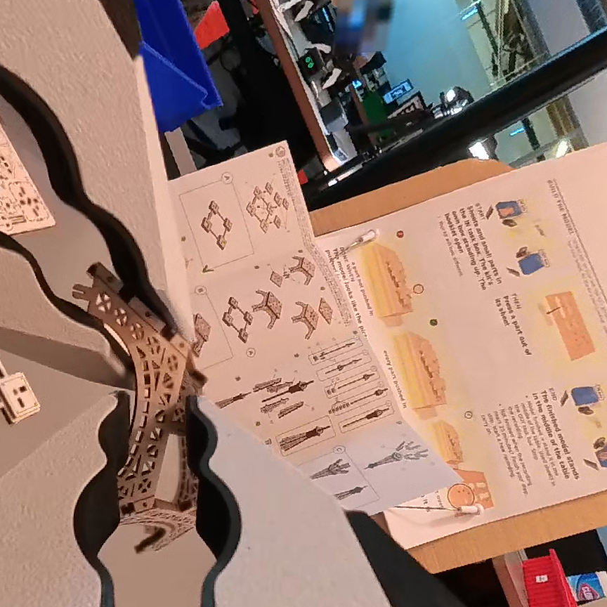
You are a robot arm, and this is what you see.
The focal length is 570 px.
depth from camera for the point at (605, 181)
62.4 centimeters
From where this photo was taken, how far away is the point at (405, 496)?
42.4 centimeters
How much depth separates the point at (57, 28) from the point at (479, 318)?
45.7 centimeters
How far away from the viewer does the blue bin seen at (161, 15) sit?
57.6 centimeters
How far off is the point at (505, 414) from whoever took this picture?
53.4 centimeters
